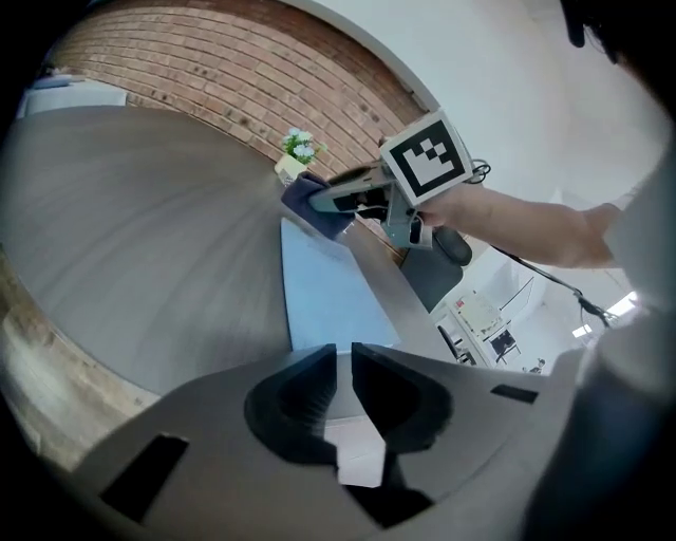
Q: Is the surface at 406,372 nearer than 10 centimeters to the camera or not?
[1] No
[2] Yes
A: [2] Yes
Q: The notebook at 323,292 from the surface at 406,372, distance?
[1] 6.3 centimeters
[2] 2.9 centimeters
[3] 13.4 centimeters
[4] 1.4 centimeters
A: [3] 13.4 centimeters
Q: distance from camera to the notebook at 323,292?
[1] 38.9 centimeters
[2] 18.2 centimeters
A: [2] 18.2 centimeters
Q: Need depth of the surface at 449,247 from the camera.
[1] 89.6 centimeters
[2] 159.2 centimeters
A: [1] 89.6 centimeters
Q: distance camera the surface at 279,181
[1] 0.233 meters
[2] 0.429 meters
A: [2] 0.429 meters
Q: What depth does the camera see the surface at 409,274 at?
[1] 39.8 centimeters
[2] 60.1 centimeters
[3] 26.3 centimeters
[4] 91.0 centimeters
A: [4] 91.0 centimeters
